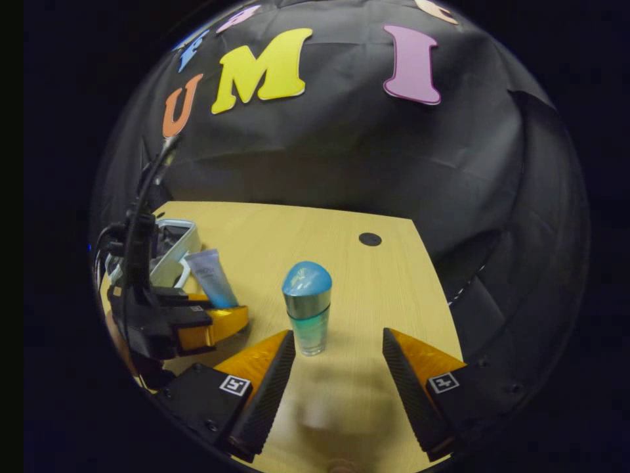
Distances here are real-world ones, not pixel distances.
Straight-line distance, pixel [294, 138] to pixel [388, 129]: 10 inches.
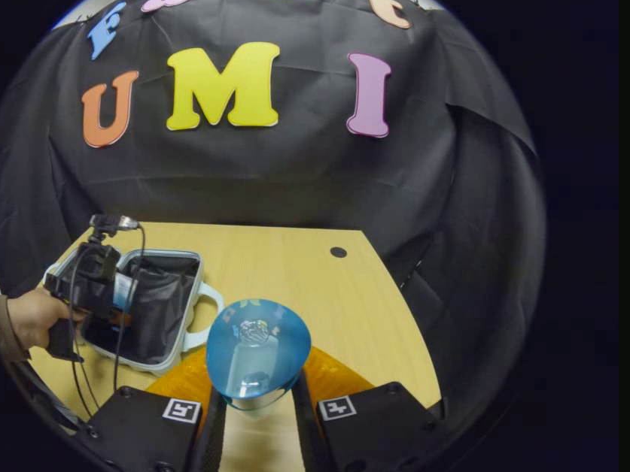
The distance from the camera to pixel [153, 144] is 24 inches.
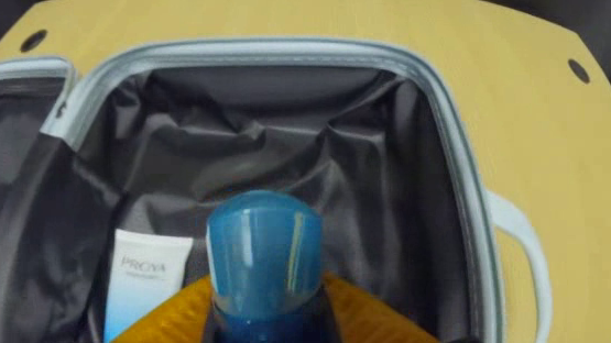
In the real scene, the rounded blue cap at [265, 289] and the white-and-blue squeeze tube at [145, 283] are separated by 6 inches, point to point.
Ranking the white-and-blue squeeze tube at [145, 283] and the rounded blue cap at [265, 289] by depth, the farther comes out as the white-and-blue squeeze tube.
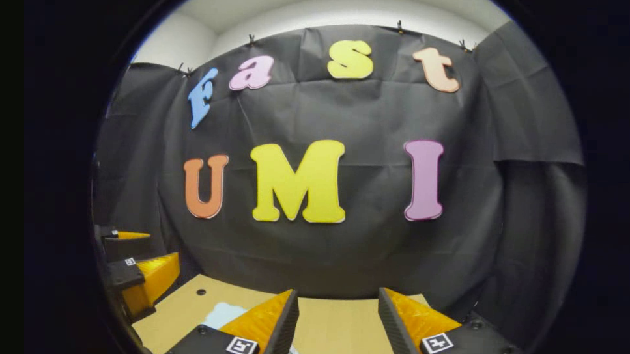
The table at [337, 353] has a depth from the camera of 15 inches.
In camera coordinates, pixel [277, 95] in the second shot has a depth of 23 inches.
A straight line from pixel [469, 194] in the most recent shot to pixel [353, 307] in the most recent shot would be 27 inches long.
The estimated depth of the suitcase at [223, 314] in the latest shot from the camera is 22 inches.
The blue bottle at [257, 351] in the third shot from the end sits 3 inches from the camera.
